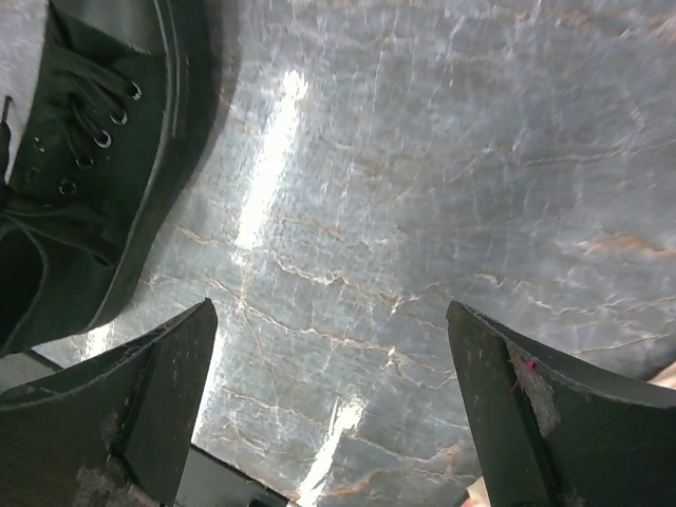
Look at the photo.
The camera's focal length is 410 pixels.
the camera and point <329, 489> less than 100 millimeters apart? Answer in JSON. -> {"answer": false}
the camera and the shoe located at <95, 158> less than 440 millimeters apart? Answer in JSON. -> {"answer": true}
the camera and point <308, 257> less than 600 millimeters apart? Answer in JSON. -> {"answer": true}
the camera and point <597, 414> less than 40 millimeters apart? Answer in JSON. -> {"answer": false}
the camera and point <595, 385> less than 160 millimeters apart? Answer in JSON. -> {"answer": true}
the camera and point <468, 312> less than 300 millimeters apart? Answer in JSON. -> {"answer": true}
